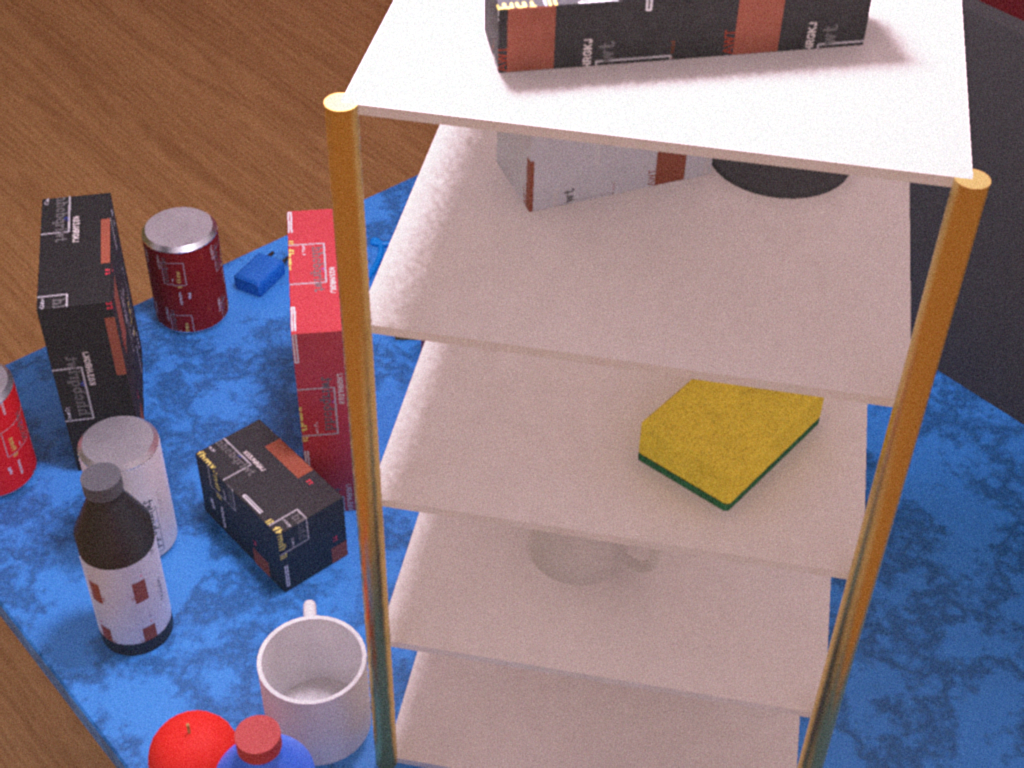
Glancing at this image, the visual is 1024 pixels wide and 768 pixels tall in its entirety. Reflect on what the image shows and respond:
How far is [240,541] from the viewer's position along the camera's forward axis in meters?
1.288

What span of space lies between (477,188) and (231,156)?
7.377ft

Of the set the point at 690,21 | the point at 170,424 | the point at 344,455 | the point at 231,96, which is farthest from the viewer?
the point at 231,96

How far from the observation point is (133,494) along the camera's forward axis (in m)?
1.219

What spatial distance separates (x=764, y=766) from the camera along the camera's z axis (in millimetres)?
1135

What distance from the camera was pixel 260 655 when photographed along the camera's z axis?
1112 millimetres

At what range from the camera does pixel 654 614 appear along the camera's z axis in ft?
3.470

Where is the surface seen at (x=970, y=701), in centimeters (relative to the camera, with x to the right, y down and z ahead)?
(37.0, 25.6, 119.0)

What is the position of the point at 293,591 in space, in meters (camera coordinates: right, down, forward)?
(-0.187, 0.177, 1.261)

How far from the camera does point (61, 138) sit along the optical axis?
312.6cm

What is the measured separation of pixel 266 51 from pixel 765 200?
2655mm

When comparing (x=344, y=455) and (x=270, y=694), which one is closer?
(x=270, y=694)

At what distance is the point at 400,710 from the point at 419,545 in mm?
153

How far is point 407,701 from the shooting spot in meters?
1.173

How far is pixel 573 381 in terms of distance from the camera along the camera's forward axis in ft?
3.356

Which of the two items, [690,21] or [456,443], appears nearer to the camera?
[690,21]
